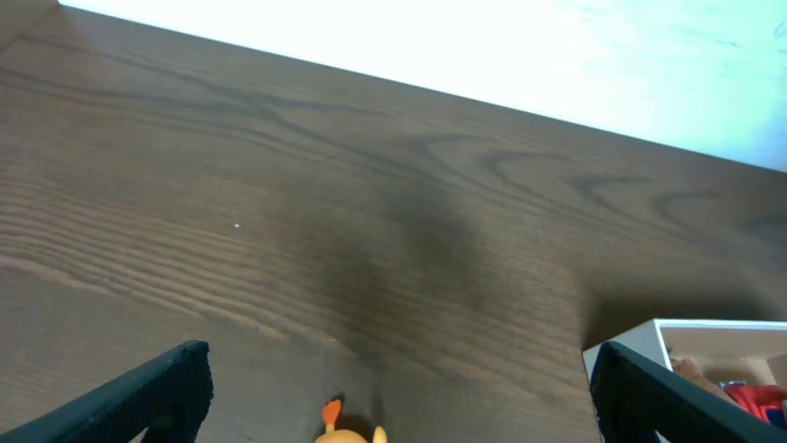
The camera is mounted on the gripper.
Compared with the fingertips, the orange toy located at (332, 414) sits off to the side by 0.050 m left.
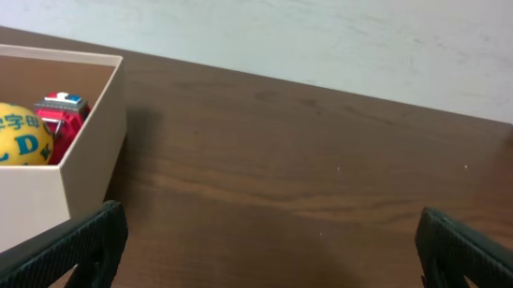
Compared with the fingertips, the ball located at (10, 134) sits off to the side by 0.175 m left.
